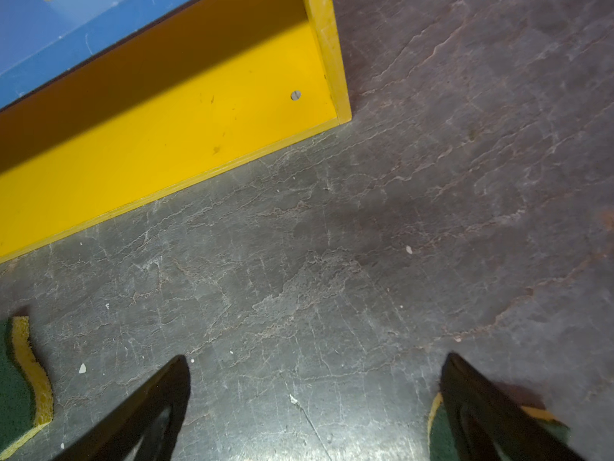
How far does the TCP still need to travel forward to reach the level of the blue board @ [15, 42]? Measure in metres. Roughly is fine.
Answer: 0.09 m
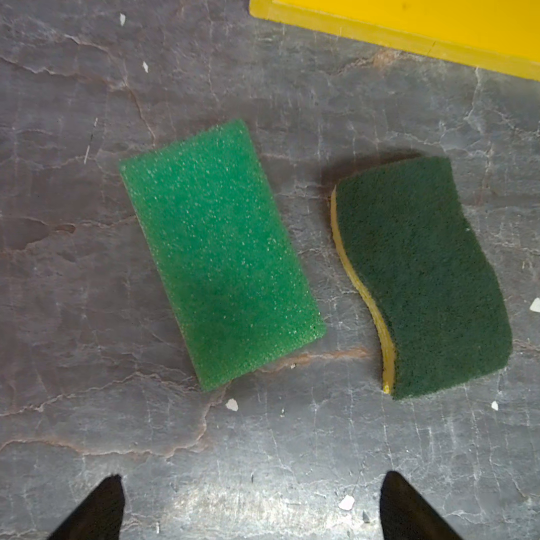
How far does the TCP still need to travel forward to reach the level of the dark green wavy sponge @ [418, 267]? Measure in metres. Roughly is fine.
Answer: 0.10 m
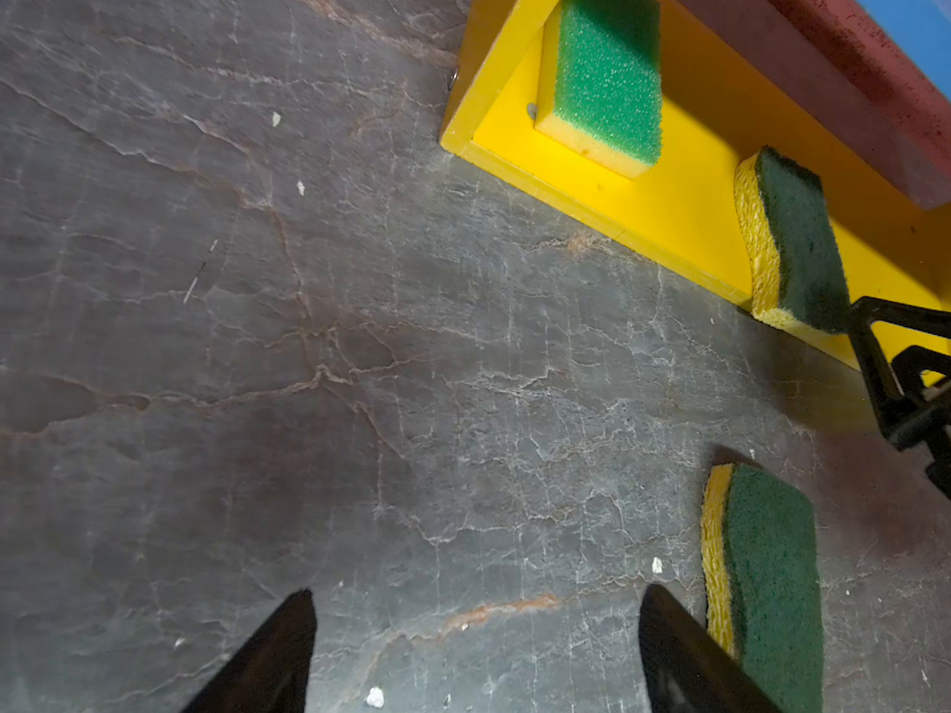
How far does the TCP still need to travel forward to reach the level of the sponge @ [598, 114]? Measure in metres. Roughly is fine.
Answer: 0.19 m
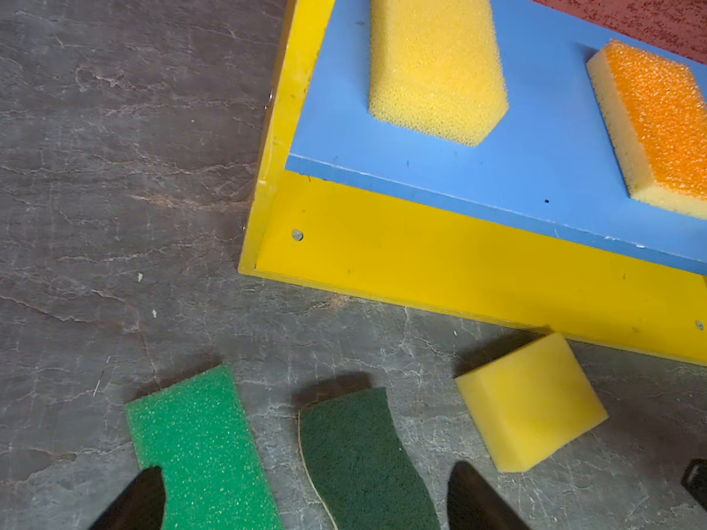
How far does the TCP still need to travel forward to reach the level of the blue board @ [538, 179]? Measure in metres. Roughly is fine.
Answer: 0.17 m
